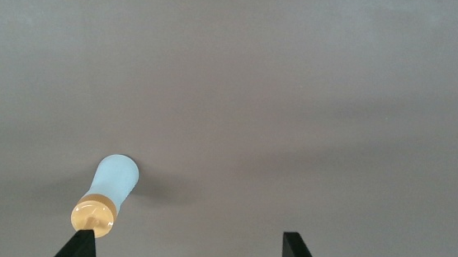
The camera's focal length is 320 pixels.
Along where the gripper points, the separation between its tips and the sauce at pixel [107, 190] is 26.2 cm.
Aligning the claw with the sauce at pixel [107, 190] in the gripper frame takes 12.8 cm to the left and 6.3 cm down.
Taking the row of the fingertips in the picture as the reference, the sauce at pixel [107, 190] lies above it.
